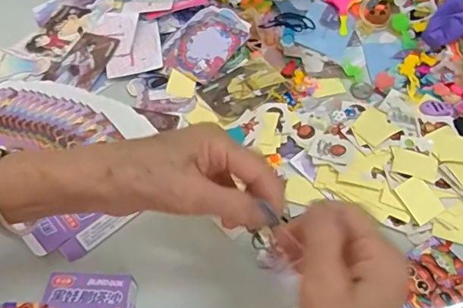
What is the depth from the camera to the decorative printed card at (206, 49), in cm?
52.3
